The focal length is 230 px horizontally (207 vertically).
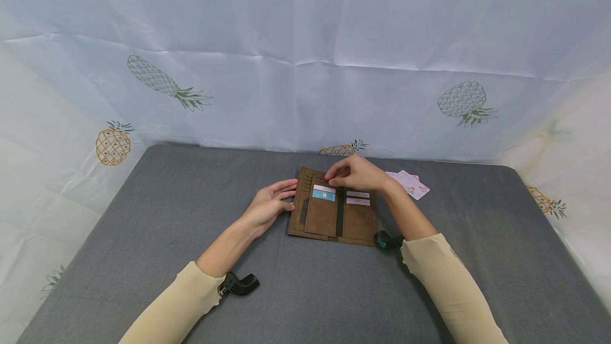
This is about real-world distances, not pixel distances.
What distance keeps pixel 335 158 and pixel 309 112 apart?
19.2cm

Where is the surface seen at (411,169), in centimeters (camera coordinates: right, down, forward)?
(28.2, -0.6, 60.5)

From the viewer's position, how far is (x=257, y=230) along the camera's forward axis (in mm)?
424

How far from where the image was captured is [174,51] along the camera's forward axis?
0.39 meters

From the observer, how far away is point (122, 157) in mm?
622

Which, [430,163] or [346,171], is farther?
[430,163]

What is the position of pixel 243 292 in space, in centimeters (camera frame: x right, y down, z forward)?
(-10.7, 22.9, 38.9)

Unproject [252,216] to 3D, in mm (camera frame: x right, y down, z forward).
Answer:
(-95, 88, 410)

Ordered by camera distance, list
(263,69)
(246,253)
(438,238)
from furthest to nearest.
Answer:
1. (246,253)
2. (263,69)
3. (438,238)

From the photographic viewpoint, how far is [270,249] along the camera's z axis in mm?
457

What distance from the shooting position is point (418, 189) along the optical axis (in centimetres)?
56.6

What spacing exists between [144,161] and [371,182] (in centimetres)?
56.5

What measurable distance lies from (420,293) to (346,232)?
17.9 cm

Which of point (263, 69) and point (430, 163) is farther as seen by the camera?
point (430, 163)

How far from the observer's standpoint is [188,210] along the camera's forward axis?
50.4 centimetres

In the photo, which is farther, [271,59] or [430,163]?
[430,163]

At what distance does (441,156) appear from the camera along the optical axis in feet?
2.10

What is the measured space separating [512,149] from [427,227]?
0.41 meters

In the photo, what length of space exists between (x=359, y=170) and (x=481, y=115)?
12.36 inches

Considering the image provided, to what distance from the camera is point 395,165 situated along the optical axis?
0.61 m

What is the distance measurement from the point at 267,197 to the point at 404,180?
1.169 ft

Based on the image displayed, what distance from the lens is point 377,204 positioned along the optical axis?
525 millimetres

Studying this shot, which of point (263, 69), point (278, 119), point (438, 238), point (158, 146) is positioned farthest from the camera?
point (158, 146)
